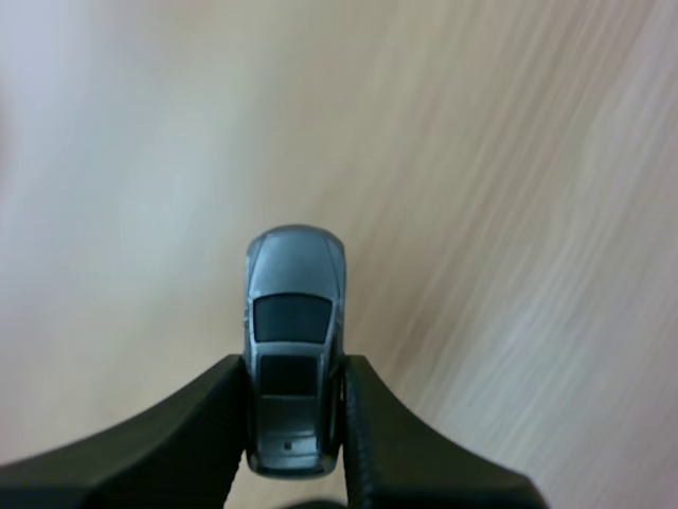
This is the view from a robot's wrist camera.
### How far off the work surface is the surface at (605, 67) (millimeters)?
about 0 mm

